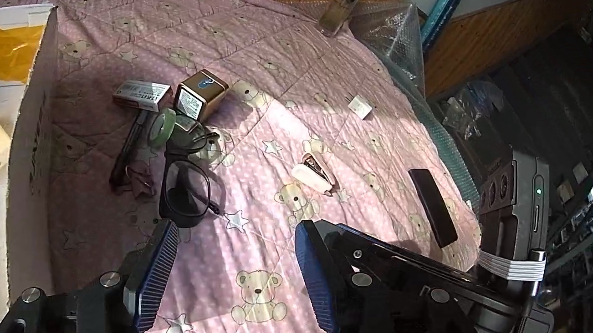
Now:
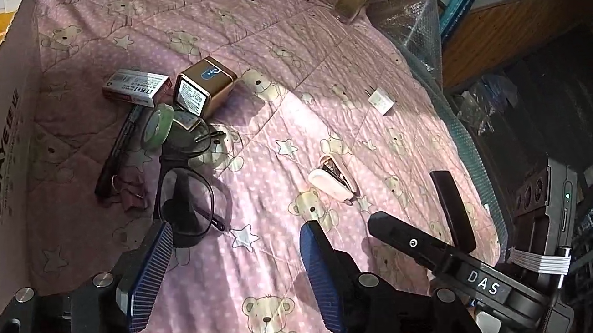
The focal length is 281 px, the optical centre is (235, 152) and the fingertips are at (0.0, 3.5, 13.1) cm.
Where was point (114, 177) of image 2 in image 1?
[127, 167]
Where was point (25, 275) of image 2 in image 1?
[48, 252]
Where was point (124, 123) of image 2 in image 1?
[132, 125]
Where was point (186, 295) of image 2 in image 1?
[188, 267]
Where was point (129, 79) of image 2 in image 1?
[136, 88]
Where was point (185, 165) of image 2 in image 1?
[185, 159]
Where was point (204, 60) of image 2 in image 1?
[199, 72]
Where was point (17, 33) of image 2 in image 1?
[46, 46]
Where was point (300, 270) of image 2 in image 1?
[286, 250]
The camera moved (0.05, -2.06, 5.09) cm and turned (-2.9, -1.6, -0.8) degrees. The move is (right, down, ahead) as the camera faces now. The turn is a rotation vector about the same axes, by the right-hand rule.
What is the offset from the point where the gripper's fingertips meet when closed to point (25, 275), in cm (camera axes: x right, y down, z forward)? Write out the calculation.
In image 1: (48, 252)
Lens distortion: too large to triangulate
Depth by eye ≈ 15.7 cm
Right of the camera ≈ -16.4 cm
Down from the camera ≈ 9.6 cm
Offset = (right, down, depth) - fingertips = (-16.4, 9.6, 15.7) - (0.0, 3.5, 13.1) = (-16.4, 6.1, 2.6) cm
Between the fingers? no
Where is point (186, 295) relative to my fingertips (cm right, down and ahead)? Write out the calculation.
In image 1: (188, 267)
Lens distortion: too large to triangulate
Depth by eye ≈ 21.2 cm
Right of the camera ≈ -4.1 cm
Down from the camera ≈ 12.0 cm
Offset = (right, down, depth) - fingertips = (-4.1, 12.0, 21.2) - (0.0, 3.5, 13.1) = (-4.1, 8.5, 8.1) cm
Between the fingers? no
